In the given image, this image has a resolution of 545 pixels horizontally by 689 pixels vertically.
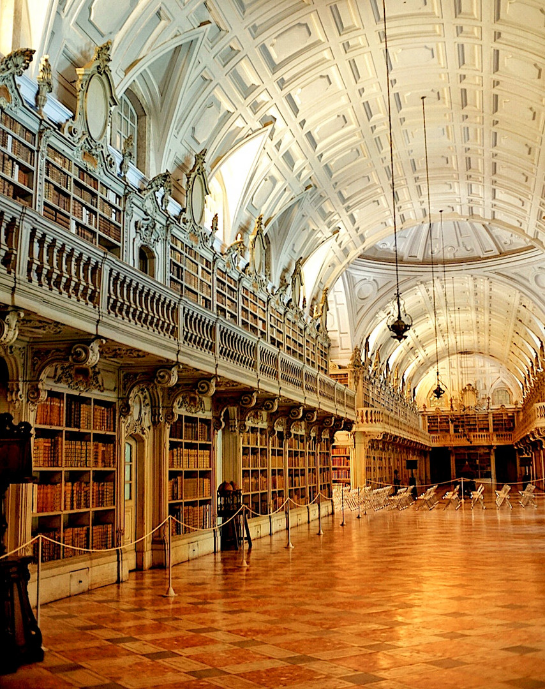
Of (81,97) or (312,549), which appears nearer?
(81,97)

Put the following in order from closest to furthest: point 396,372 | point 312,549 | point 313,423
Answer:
point 312,549 → point 313,423 → point 396,372

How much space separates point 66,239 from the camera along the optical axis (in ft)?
24.4

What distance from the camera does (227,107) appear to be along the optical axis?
14828 millimetres

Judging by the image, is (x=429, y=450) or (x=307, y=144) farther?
(x=429, y=450)

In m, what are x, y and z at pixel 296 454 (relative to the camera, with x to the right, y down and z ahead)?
(0.73, 3.35, 21.45)

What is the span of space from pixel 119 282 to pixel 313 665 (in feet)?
16.6

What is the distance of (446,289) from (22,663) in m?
31.9

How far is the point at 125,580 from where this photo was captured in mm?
10383

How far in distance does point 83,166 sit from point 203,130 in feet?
16.5

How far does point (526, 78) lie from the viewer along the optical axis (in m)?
15.4

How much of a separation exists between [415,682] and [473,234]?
27.0m

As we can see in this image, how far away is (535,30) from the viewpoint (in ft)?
45.1

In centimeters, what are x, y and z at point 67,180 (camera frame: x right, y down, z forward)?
(-286, -229, 984)

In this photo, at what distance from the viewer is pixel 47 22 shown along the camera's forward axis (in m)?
9.44

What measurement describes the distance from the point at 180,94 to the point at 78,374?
613 cm

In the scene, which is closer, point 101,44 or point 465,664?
point 465,664

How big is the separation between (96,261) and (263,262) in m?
10.9

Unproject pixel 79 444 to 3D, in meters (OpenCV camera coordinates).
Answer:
(-2.70, 1.40, 9.84)

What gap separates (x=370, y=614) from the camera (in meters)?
7.58

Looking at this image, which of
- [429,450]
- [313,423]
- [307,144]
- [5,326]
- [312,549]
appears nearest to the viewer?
[5,326]

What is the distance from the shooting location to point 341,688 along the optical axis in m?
4.93

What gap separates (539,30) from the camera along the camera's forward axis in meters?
13.7
